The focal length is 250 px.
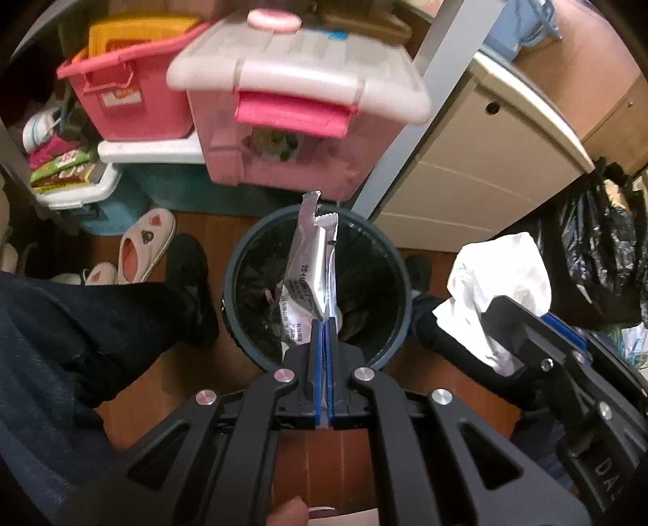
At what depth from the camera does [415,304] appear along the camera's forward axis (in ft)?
1.657

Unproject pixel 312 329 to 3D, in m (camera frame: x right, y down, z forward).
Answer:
(-0.004, 0.030, 0.110)

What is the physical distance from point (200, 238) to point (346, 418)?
2.226 feet

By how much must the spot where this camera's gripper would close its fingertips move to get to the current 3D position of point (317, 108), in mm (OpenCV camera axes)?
(-4, -176, 64)

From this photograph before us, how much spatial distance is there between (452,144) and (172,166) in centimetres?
53.3

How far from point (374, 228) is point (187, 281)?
39.7 centimetres

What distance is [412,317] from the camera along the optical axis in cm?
49.5

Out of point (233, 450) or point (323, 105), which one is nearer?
point (233, 450)

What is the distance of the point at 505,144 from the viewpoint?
28.5 cm

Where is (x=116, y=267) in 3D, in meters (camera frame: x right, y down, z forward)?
(-0.594, 0.011, 0.540)

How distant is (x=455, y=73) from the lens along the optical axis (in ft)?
0.694

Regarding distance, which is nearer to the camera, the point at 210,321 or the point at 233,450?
the point at 233,450

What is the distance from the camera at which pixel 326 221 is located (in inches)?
5.38

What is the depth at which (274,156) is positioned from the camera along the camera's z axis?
285 millimetres

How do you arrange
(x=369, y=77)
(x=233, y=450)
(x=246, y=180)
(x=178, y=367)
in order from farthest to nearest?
(x=178, y=367)
(x=246, y=180)
(x=369, y=77)
(x=233, y=450)

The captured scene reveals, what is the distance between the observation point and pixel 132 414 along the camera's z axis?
1.368ft

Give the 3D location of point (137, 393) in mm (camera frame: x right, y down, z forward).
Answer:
(-477, 334, 445)

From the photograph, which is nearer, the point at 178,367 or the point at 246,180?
the point at 246,180

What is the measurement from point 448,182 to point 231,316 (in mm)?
424

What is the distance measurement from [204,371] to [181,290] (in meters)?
0.234

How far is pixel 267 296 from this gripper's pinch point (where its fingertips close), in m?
0.444

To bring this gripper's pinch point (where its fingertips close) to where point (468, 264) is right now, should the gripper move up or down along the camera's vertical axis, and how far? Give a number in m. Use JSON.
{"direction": "up", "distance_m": 0.035}

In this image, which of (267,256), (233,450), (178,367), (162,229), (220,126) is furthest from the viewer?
(162,229)

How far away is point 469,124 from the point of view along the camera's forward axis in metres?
0.268

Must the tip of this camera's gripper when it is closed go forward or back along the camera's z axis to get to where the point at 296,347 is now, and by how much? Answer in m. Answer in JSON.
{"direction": "back", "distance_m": 0.031}

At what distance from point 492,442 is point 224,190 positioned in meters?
0.626

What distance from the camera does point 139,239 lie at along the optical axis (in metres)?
0.522
